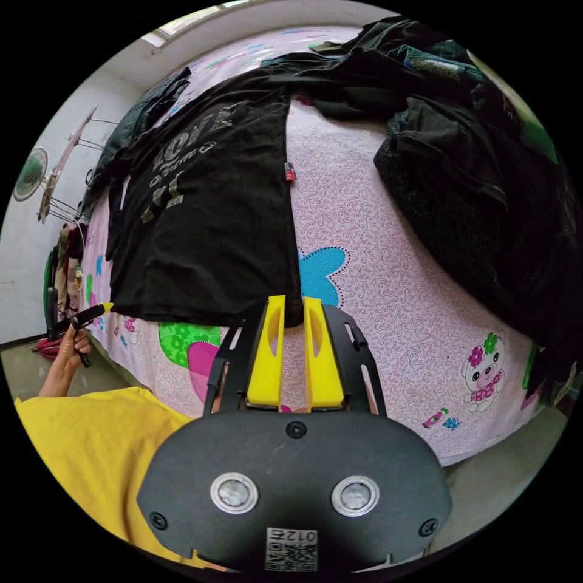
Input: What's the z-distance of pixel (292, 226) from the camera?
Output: 196 millimeters.
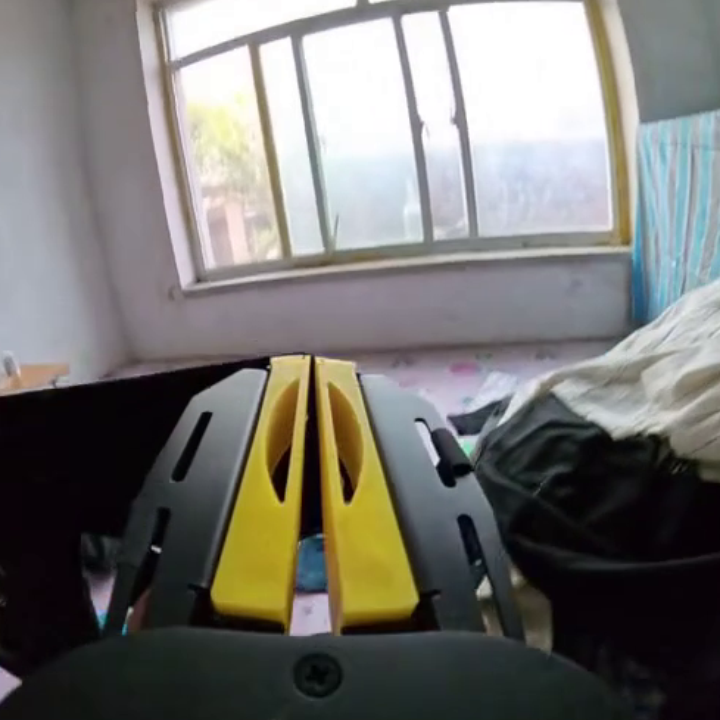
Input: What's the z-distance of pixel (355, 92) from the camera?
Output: 1976 millimeters.
